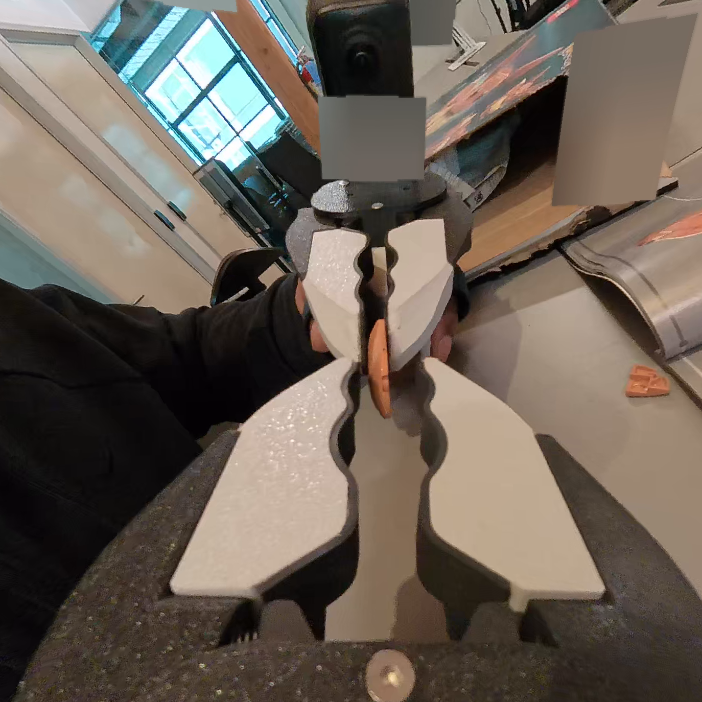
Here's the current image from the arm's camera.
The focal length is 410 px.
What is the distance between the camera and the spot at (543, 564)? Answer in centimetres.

I'd say 6.1 cm.

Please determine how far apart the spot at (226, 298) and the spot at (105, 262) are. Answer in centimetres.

It's about 243.7 cm.

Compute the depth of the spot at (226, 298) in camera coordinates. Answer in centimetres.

Depth: 59.1 cm.

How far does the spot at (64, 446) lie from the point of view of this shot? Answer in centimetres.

Estimated at 28.1 cm.

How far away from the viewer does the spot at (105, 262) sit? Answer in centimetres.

It's roughly 263.7 cm from the lens.

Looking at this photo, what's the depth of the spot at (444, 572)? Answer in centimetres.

About 6.6 cm from the camera.

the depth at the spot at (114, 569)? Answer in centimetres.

Maybe 6.5 cm.

